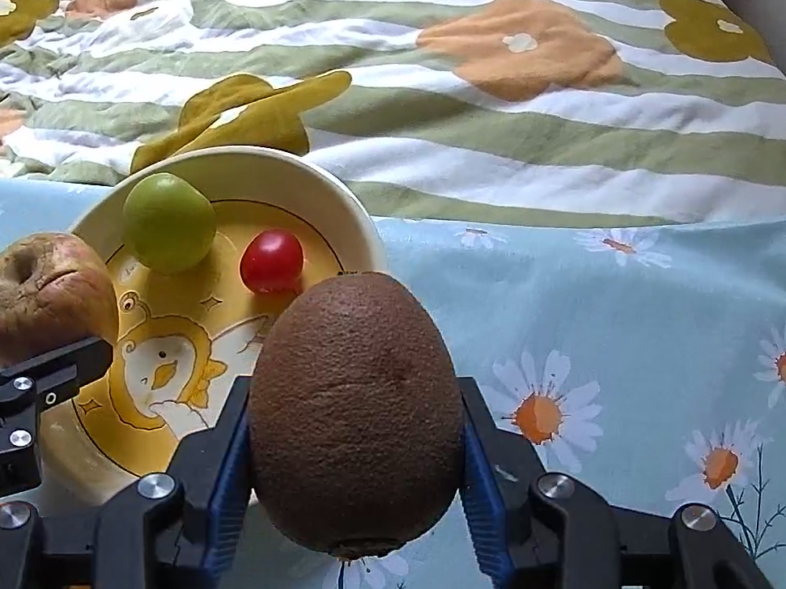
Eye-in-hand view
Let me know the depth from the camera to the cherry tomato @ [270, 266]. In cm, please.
23 cm
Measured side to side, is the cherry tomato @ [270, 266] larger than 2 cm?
yes
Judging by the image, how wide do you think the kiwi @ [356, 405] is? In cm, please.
4 cm
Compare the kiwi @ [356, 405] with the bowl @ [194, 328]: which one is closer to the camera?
the kiwi
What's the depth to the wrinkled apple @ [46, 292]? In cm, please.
17 cm
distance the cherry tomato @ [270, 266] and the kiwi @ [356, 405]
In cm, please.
15 cm
